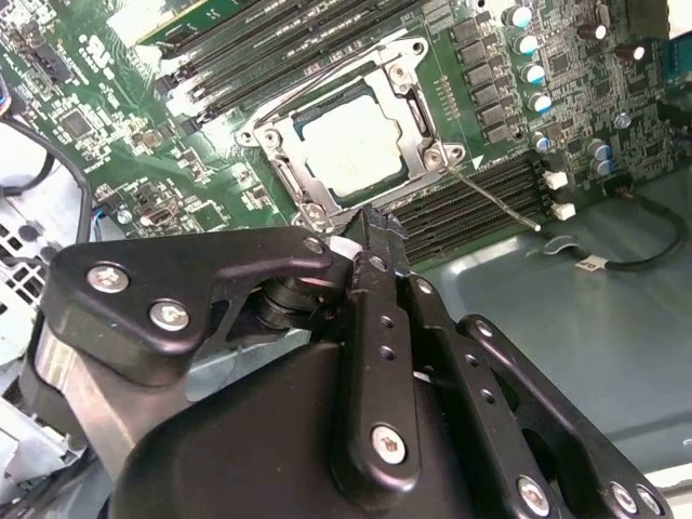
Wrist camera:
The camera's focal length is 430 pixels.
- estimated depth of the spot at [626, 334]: 17.6cm
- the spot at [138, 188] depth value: 23.4cm
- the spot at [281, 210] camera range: 24.2cm
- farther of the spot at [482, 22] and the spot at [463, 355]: The spot at [482, 22]
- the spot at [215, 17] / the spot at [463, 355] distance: 16.9cm
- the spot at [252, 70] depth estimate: 20.0cm
